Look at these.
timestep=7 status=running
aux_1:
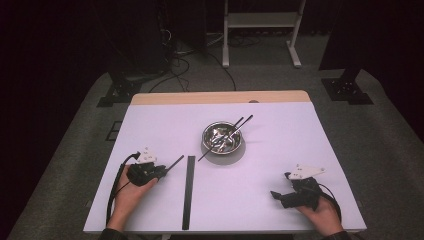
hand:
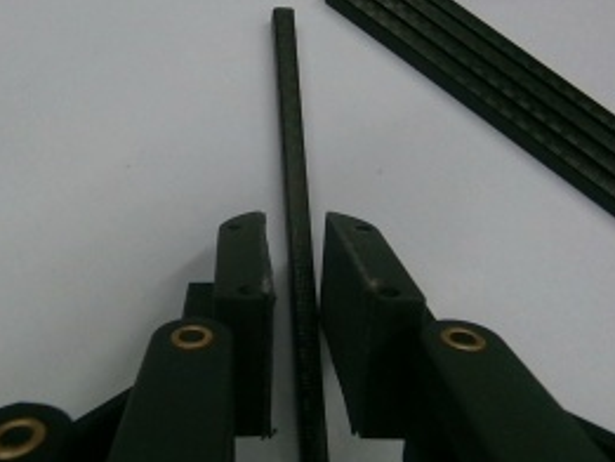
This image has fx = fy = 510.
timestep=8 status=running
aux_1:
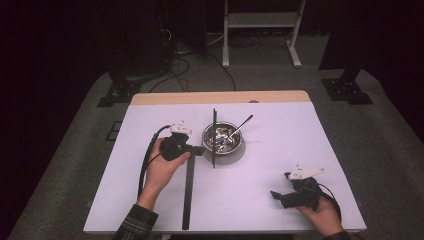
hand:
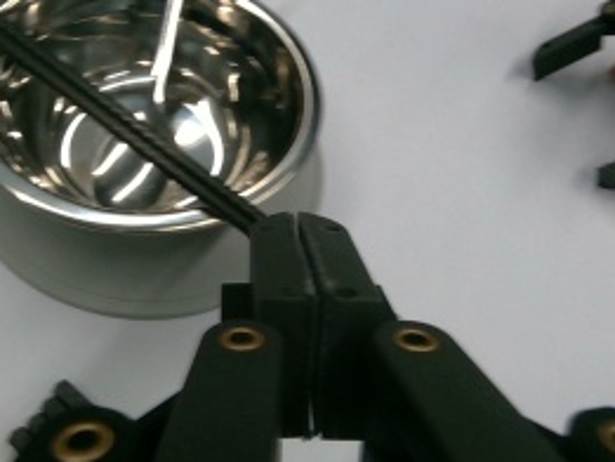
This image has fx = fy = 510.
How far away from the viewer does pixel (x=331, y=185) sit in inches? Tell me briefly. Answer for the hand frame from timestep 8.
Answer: It's about 10 inches away.
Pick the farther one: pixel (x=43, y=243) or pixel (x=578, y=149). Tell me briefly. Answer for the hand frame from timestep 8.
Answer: Pixel (x=578, y=149) is deeper.
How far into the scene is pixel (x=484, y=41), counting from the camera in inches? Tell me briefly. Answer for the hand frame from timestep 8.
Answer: About 13 inches from the camera.
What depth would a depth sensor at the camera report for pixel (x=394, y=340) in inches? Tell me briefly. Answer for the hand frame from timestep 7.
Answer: I'd say 3 inches.
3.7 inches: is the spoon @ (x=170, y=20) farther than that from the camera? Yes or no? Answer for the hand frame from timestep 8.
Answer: Yes.
